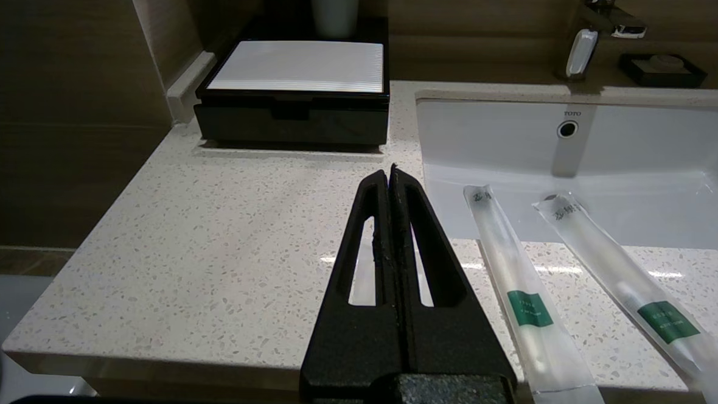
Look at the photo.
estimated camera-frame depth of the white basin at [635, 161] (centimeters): 63.5
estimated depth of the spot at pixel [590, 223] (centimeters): 35.6
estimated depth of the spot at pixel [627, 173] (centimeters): 64.4
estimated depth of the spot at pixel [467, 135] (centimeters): 62.4
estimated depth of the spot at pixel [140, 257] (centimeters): 34.3
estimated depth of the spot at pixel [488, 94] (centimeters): 59.0
